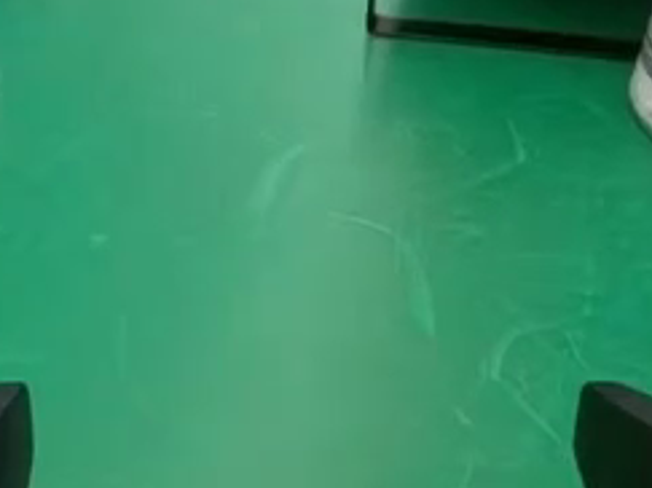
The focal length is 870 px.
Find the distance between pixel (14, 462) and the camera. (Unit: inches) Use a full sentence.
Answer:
Relative to the camera, pixel (14, 462) sits at a depth of 3.7 in.
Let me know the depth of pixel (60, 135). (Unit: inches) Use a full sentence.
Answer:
From the viewpoint of this photo, pixel (60, 135) is 11.0 in away.
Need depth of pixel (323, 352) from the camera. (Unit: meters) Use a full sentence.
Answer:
In this image, the depth of pixel (323, 352) is roughly 0.223 m.
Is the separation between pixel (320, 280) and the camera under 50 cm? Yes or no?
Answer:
Yes.
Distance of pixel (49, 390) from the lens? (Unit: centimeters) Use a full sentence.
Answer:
Pixel (49, 390) lies at roughly 21.0 cm from the camera.
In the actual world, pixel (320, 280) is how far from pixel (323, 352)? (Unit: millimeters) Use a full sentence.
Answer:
Pixel (320, 280) and pixel (323, 352) sit about 25 mm from each other.
